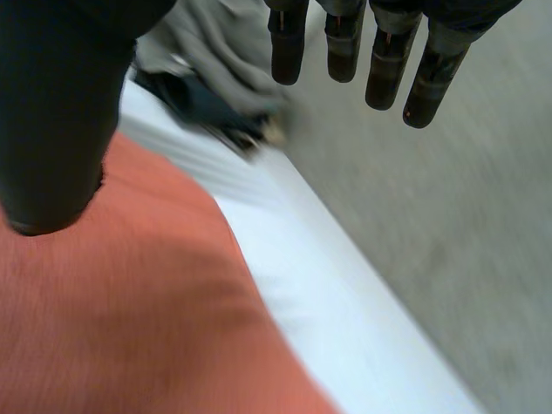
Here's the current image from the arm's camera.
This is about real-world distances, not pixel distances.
Straight-line distance, point (303, 269) to point (509, 61)?
Approximately 50.8 cm
Straight-line distance, point (421, 274) to point (376, 342)?
Approximately 23.0 cm
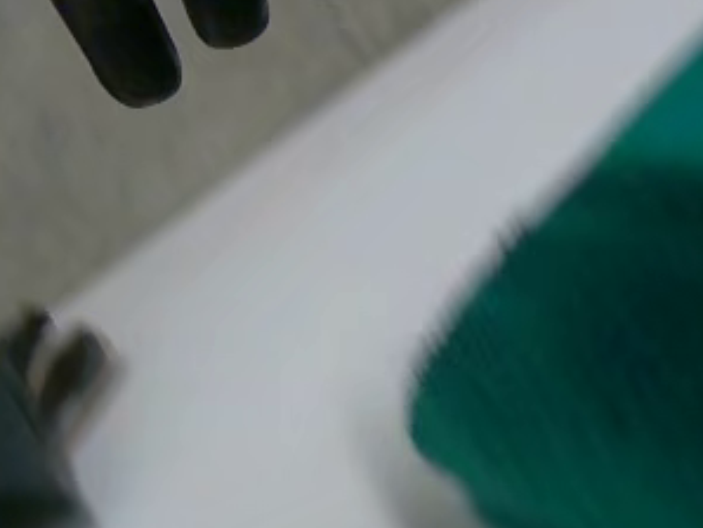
Straight-line distance, point (43, 383) to point (258, 274)?
Approximately 10.6 cm
Straight-line distance, point (192, 477) to point (123, 307)?
Approximately 25.9 cm
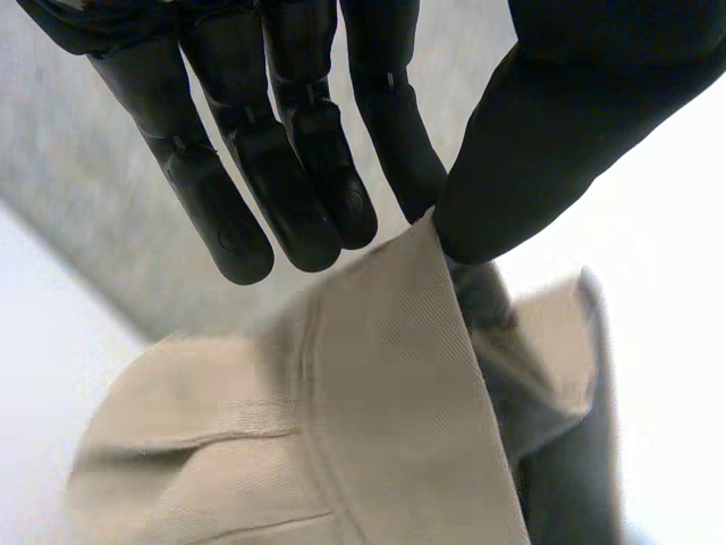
Straight-line distance, point (449, 123) to point (146, 256)?
Approximately 38.7 cm
Straight-line distance, point (111, 359) to point (94, 319)?
Approximately 4.9 cm
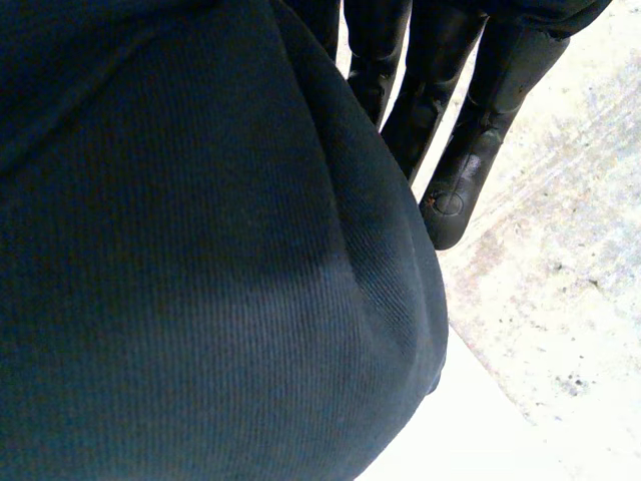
Straight-line distance, point (624, 361) to point (555, 256)?
Approximately 13.5 cm
Straight-line distance, point (562, 223) to point (616, 180)?
Approximately 7.5 cm
